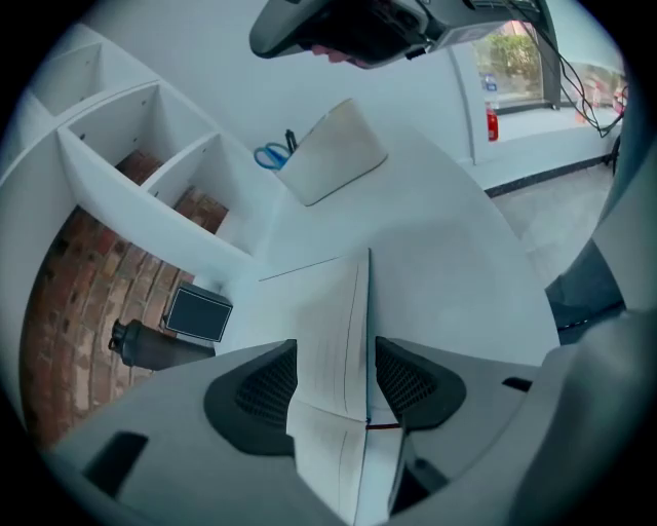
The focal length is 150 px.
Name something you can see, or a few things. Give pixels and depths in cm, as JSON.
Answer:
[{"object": "book", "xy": [334, 318], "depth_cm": 14.6}]

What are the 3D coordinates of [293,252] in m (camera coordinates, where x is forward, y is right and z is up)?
(0.237, -0.061, 0.018)

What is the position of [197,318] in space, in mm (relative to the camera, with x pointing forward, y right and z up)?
(229, -254, -105)

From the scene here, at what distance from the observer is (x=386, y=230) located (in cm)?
15.5

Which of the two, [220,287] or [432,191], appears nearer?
[432,191]

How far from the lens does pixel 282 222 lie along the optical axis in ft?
1.01

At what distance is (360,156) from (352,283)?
181 mm

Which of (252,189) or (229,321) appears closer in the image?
(229,321)

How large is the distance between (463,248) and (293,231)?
24.3 cm

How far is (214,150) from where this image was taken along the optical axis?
0.977ft

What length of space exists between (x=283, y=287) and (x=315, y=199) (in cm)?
15.6

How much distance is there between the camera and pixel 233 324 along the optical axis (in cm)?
26.0

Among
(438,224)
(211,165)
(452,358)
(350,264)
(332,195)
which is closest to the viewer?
(452,358)

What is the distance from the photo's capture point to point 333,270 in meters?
0.17

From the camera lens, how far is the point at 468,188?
0.12 metres

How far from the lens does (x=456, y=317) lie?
0.09 meters

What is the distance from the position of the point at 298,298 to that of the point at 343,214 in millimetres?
127

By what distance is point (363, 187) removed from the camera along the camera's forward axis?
207 millimetres
